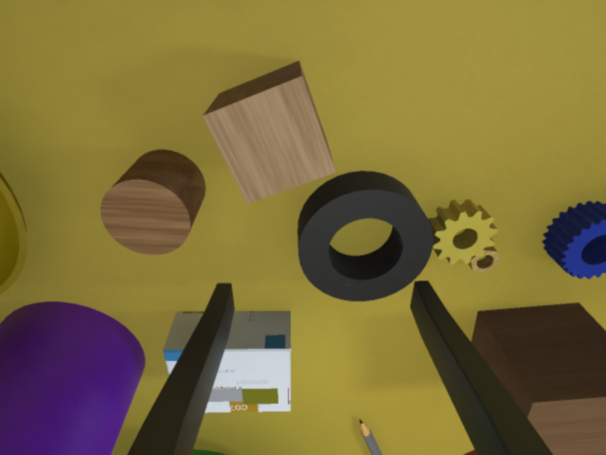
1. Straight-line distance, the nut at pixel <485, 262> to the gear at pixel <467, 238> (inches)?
~0.8in.
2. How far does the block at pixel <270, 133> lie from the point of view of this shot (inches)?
~4.7in.
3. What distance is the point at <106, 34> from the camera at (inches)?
~5.2in.
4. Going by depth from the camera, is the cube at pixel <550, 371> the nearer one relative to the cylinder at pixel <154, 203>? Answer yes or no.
No.
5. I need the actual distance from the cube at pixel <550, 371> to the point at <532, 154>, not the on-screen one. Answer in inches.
~3.9in.
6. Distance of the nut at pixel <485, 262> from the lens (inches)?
~7.4in.
